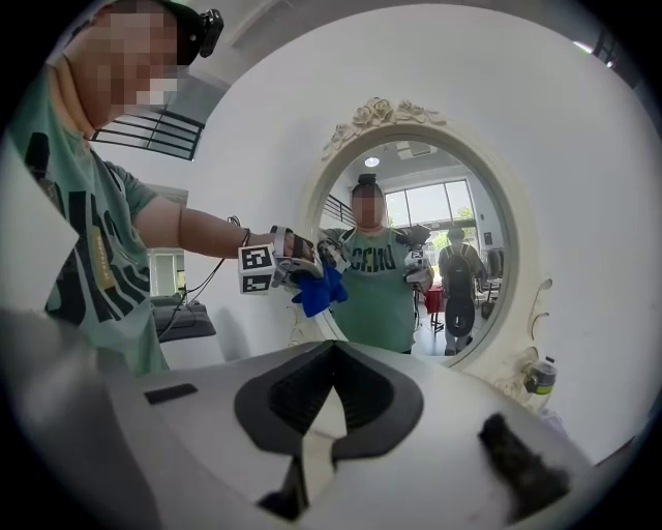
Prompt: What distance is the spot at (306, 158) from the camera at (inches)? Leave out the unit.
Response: 16

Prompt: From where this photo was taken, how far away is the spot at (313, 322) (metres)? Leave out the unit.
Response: 0.39

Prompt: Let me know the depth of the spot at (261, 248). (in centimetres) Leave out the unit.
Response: 28

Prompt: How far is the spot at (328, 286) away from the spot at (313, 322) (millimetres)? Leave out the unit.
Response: 109

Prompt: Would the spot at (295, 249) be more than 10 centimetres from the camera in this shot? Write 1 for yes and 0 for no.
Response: 1

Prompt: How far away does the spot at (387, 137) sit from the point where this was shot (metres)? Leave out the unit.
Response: 0.30

